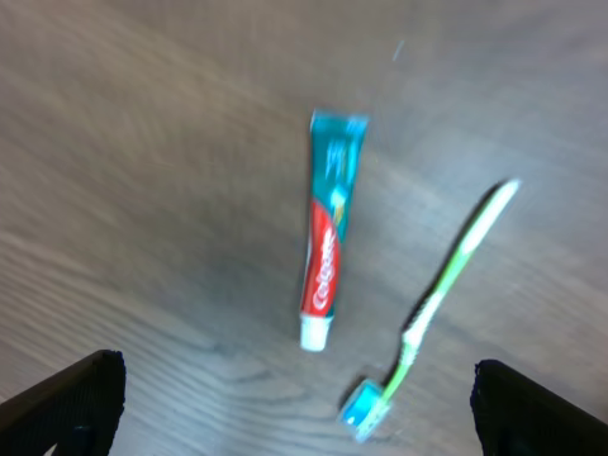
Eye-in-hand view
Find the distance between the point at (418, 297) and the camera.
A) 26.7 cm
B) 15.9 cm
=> A)
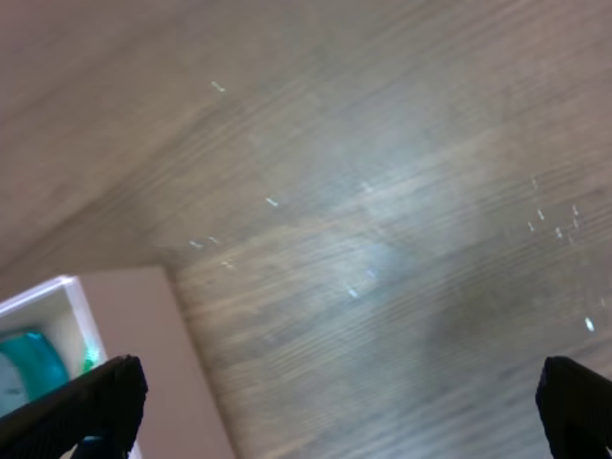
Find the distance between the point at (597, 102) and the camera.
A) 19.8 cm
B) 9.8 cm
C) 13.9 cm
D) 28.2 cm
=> D)
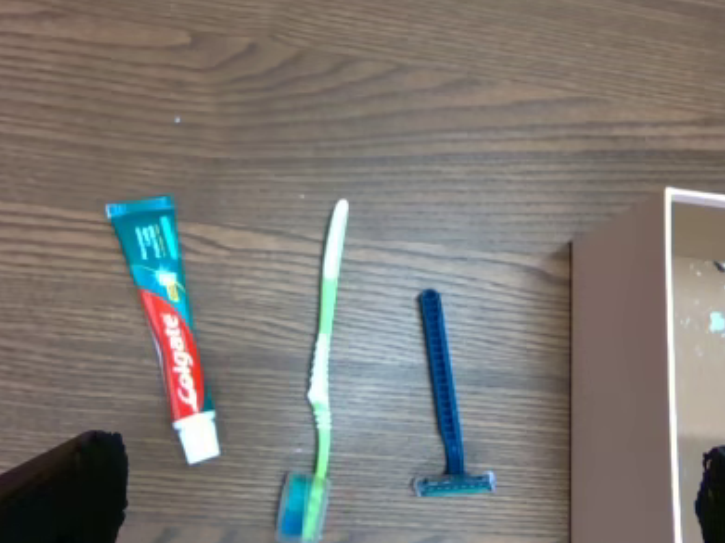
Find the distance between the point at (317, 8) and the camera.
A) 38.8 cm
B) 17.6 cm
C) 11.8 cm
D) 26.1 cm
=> A)
